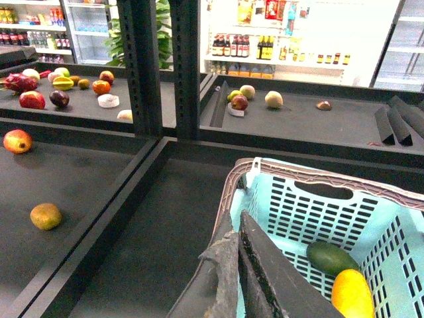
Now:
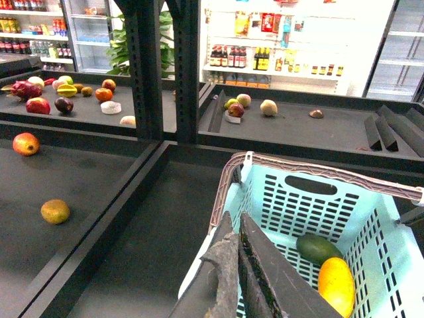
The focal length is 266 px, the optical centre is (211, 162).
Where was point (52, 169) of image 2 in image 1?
[45, 168]
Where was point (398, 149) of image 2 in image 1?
[412, 143]
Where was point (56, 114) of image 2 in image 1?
[51, 108]
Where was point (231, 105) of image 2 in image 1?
[234, 97]
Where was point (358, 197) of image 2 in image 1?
[376, 202]
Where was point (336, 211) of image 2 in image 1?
[352, 217]
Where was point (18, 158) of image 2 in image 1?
[10, 157]
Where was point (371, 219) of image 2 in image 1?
[393, 228]
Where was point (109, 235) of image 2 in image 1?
[103, 243]
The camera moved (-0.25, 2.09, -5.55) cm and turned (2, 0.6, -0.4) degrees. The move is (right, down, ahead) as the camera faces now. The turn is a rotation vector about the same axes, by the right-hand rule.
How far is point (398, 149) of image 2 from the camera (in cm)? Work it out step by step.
Match in image 1: (412, 143)
Lens distortion: small
With the camera's turn undone = (412, 143) rotated by (-2, -0.6, 0.4) degrees = (407, 154)
Shift in x = 407 − 398 = 9 px, too small to triangulate
Estimated depth ≈ 111.5 cm
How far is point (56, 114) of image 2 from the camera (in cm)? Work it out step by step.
Match in image 1: (51, 108)
Lens distortion: small
With the camera's turn undone = (51, 108) rotated by (-2, -0.6, 0.4) degrees = (49, 116)
Shift in x = 49 − 56 = -7 px, too small to triangulate
Estimated depth ≈ 130.6 cm
